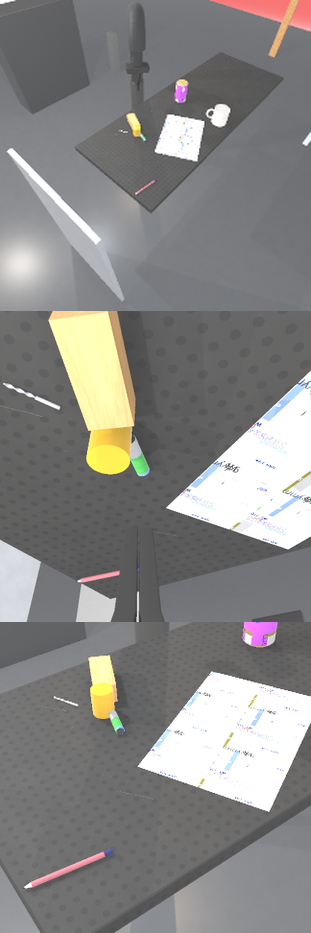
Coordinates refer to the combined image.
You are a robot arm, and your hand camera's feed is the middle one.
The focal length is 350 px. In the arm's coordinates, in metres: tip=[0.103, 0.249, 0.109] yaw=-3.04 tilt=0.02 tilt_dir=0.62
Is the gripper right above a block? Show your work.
Block: at (95, 358)
Where the gripper would land: (145, 311)
Offset right in the image ~ -0.035 m
Offset up in the image ~ -0.019 m
Image right, in the arm's axes = (cos(yaw), sin(yaw)) = (cos(-3.04), sin(-3.04)) = (-0.995, -0.101)
Image up, in the arm's axes = (-sin(yaw), cos(yaw)) = (0.101, -0.995)
Move = offset right * image right + offset up * image up = -0.035 * (-0.995, -0.101) + (-0.019) * (0.101, -0.995) = (0.033, 0.022) m
New position = tip + move = (0.103, 0.249) + (0.033, 0.022) = (0.136, 0.271) m
Length of the move = sqrt(0.033**2 + 0.022**2) = 0.040 m
Lined up (within 0.02 m)? 0.040 >= 0.02, so no
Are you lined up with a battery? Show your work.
Battery: at (138, 458)
Where the gripper would land: (145, 311)
Offset right in the image ~ -0.003 m
Offset up in the image ~ -0.147 m
Image right, in the arm's axes = (cos(yaw), sin(yaw)) = (cos(-3.04), sin(-3.04)) = (-0.995, -0.101)
Image up, in the arm's axes = (-sin(yaw), cos(yaw)) = (0.101, -0.995)
Move = offset right * image right + offset up * image up = -0.003 * (-0.995, -0.101) + (-0.147) * (0.101, -0.995) = (-0.012, 0.147) m
New position = tip + move = (0.103, 0.249) + (-0.012, 0.147) = (0.091, 0.396) m
Length of the move = sqrt((-0.012)**2 + 0.147**2) = 0.147 m
Lined up (within 0.02 m)? 0.147 >= 0.02, so no
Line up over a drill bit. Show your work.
Drill bit: at (32, 396)
Where the gripper would land: (145, 311)
Offset right in the image ~ -0.100 m
Offset up in the image ~ -0.080 m
Image right, in the arm's axes = (cos(yaw), sin(yaw)) = (cos(-3.04), sin(-3.04)) = (-0.995, -0.101)
Image up, in the arm's axes = (-sin(yaw), cos(yaw)) = (0.101, -0.995)
Move = offset right * image right + offset up * image up = -0.100 * (-0.995, -0.101) + (-0.080) * (0.101, -0.995) = (0.091, 0.090) m
New position = tip + move = (0.103, 0.249) + (0.091, 0.090) = (0.194, 0.339) m
Length of the move = sqrt(0.091**2 + 0.090**2) = 0.128 m
Lined up before the move (within 0.02 m)? 0.128 >= 0.02, so no
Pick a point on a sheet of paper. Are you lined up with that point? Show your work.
Sheet of paper: at (305, 450)
Where the gripper would land: (145, 311)
Offset right in the image ~ 0.170 m
Offset up in the image ~ -0.144 m
Image right, in the arm's axes = (cos(yaw), sin(yaw)) = (cos(-3.04), sin(-3.04)) = (-0.995, -0.101)
Image up, in the arm's axes = (-sin(yaw), cos(yaw)) = (0.101, -0.995)
Move = offset right * image right + offset up * image up = 0.170 * (-0.995, -0.101) + (-0.144) * (0.101, -0.995) = (-0.184, 0.126) m
New position = tip + move = (0.103, 0.249) + (-0.184, 0.126) = (-0.081, 0.375) m
Length of the move = sqrt((-0.184)**2 + 0.126**2) = 0.223 m
Lined up (within 0.02 m)? 0.223 >= 0.02, so no
